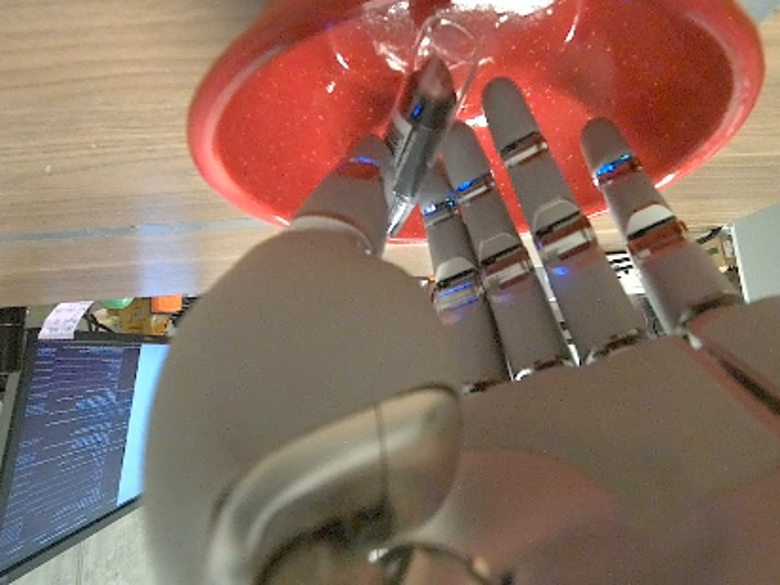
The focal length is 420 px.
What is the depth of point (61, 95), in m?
0.169
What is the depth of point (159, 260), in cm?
40.6
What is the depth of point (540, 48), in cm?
16.5
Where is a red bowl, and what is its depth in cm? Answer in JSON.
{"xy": [621, 42], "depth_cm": 14.4}
